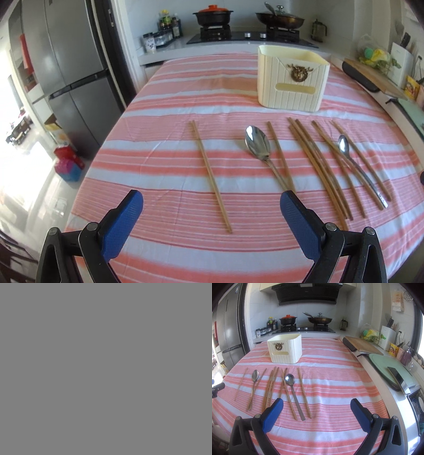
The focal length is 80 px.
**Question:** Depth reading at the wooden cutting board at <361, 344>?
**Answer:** 49.0 cm.

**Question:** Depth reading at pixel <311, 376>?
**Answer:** 32.6 cm.

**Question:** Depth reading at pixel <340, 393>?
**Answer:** 26.6 cm.

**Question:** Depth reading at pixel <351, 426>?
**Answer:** 17.3 cm.

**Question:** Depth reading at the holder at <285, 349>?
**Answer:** 33.7 cm.

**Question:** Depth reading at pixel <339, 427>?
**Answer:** 17.4 cm.

